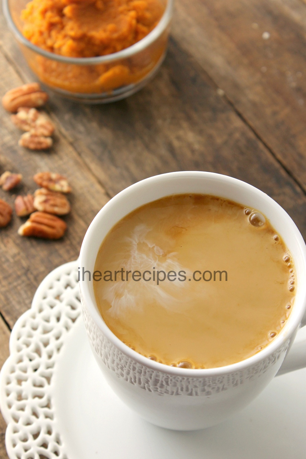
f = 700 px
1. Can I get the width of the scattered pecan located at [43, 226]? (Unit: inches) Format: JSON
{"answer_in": 0.6}
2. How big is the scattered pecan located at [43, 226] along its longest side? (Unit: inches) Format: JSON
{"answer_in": 1.1}
